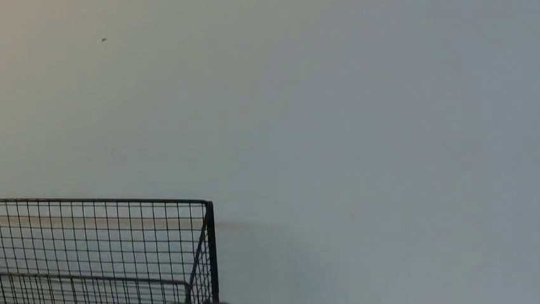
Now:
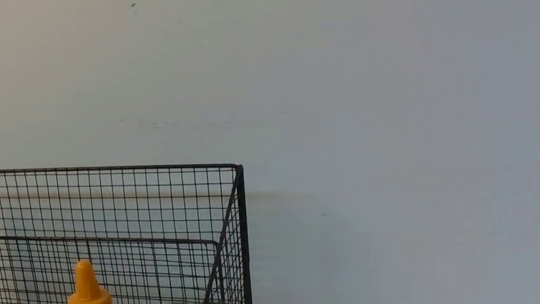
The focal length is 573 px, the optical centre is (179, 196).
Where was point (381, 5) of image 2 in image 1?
[346, 53]
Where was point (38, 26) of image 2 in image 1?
[10, 59]
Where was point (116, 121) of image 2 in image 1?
[88, 153]
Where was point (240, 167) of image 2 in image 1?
[210, 203]
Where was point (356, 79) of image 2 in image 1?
[322, 122]
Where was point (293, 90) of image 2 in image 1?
[261, 130]
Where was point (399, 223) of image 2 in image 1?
[361, 257]
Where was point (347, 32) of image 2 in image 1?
[313, 78]
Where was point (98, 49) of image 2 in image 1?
[70, 84]
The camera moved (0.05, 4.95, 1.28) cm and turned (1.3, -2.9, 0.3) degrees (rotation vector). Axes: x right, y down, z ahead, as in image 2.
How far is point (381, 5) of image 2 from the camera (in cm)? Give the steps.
Match in image 1: (346, 53)
Lens distortion: small
Corrected for the turn = (346, 53) rotated by (-1.3, 2.9, -0.3) degrees = (376, 64)
Parallax in y = 64 - 5 = 59 px
Pixels from centre = 64 - 196 = -132 px
Depth = (focal length * move down - pixels from centre * move ahead) / parallax = (573 * 4.95 - (-132) * 1.28) / 59 = (2836.35 - (-168.96)) / 59 = 3005.31 / 59 = 50.9 cm
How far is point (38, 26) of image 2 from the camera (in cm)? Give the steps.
Match in image 1: (10, 59)
Lens distortion: small
Corrected for the turn = (10, 59) rotated by (-1.3, 2.9, -0.3) degrees = (41, 75)
Parallax in y = 75 - 26 = 49 px
Pixels from centre = 75 - 196 = -121 px
Depth = (focal length * move down - pixels from centre * move ahead) / parallax = (573 * 4.95 - (-121) * 1.28) / 49 = (2836.35 - (-154.88)) / 49 = 2991.23 / 49 = 61.0 cm
